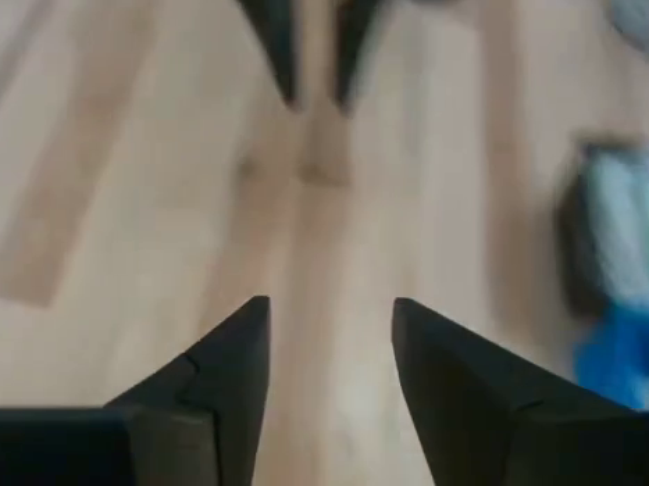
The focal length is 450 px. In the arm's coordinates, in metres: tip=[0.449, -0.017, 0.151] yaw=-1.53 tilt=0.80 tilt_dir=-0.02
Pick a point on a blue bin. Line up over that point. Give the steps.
Blue bin: pixel (633, 349)
Spot straight below the gripper: (292, 391)
Error right in the image ≈ 0.164 m
Error up in the image ≈ 0.014 m
Image right, in the arm's axes = (cos(yaw), sin(yaw)) = (cos(-1.53), sin(-1.53)) = (0.041, -0.999)
Image up, in the arm's axes = (-sin(yaw), cos(yaw)) = (0.999, 0.041)
Move = error right × image right + error up × image up = 0.164 × (0.041, -0.999) + 0.014 × (0.999, 0.041) = (0.021, -0.163) m
Target = tip + move = (0.449, -0.017) + (0.021, -0.163) = (0.470, -0.180) m
Distance to move = √(0.021² + (-0.163)²) = 0.164 m
Lined up already (within 0.02 m)? 0.164 ≥ 0.02, so no
